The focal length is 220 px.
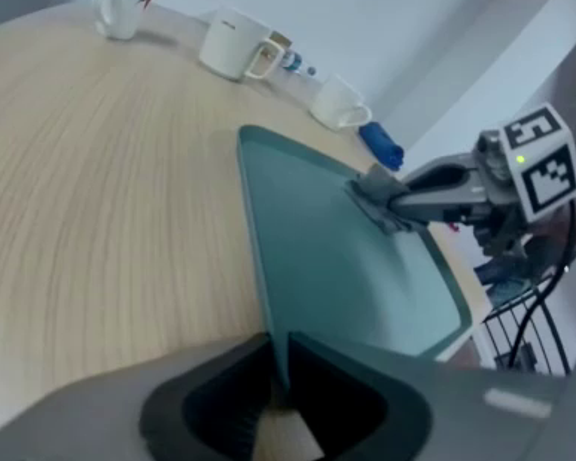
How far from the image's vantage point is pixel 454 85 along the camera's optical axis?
2.730 ft

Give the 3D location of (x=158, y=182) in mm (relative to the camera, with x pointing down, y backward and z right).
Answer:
(-31, -125, -81)

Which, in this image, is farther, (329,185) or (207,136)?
(329,185)

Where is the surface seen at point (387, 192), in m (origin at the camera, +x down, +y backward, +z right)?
(-0.043, -0.245, 0.114)

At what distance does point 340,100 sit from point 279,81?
0.187 m

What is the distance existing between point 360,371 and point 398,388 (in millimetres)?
16

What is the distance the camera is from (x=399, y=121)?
1073 millimetres

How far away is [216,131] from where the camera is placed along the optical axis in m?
0.197

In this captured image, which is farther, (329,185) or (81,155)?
(329,185)

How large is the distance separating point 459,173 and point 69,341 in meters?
0.343

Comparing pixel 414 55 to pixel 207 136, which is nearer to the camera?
pixel 207 136

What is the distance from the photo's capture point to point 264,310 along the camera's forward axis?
12.6 centimetres

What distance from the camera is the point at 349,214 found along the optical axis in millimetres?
240

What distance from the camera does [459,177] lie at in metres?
0.227

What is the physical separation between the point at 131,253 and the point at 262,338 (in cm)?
7.6

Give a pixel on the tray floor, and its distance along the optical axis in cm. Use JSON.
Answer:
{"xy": [334, 258], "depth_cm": 18.2}

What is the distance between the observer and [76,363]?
0.055 m

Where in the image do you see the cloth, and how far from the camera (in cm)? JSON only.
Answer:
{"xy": [368, 192], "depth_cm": 25.5}

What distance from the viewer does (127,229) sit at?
0.097 meters
